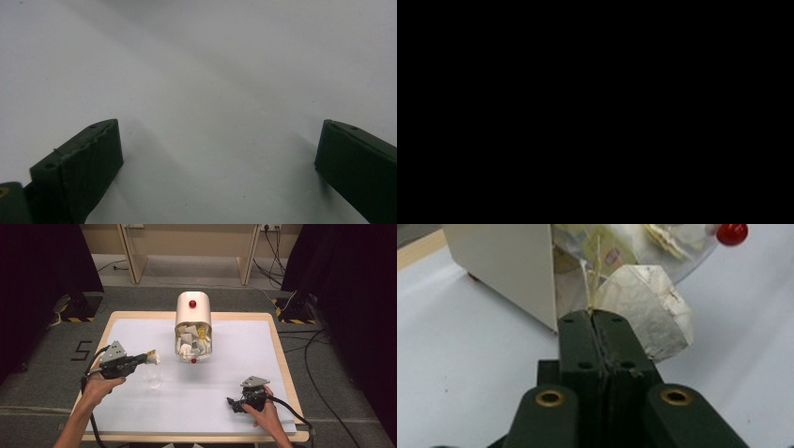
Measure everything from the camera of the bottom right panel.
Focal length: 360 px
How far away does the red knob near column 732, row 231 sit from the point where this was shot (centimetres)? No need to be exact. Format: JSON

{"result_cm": 21}

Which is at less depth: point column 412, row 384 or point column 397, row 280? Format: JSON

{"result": "point column 412, row 384"}

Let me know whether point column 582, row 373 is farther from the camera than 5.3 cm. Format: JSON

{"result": true}

